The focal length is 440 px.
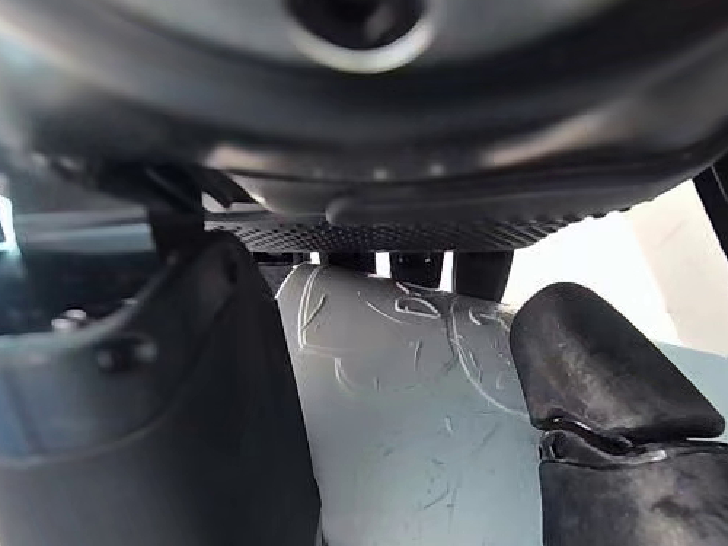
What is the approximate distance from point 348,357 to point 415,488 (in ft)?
0.094

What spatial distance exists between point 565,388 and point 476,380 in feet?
0.061

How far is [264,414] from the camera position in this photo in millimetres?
65

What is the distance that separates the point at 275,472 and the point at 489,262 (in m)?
0.073

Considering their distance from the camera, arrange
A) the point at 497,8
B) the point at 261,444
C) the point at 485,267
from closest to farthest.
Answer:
the point at 497,8 → the point at 261,444 → the point at 485,267

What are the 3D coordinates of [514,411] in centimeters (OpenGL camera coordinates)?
(2.9, -2.7, -8.1)

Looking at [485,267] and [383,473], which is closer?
[383,473]

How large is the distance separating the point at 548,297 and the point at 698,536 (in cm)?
4.5

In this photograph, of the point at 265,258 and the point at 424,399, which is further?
the point at 265,258

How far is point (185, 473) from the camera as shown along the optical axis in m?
0.052

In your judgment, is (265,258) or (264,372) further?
(265,258)

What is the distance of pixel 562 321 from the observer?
0.081 meters

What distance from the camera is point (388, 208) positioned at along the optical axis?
0.204 feet

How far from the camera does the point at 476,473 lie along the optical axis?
7.9cm

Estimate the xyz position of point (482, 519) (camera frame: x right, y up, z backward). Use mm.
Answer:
(22, -47, -79)

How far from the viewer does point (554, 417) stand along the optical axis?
0.071 metres

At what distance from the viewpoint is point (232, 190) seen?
0.061 m

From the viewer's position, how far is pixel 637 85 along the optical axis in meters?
0.048

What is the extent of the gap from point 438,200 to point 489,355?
1.62 inches

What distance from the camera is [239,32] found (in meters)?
0.043

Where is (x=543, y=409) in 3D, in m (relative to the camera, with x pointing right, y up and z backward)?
(0.031, -0.024, -0.073)

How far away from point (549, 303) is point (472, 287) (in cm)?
3.1

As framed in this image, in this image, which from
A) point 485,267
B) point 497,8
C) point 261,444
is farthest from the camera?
point 485,267
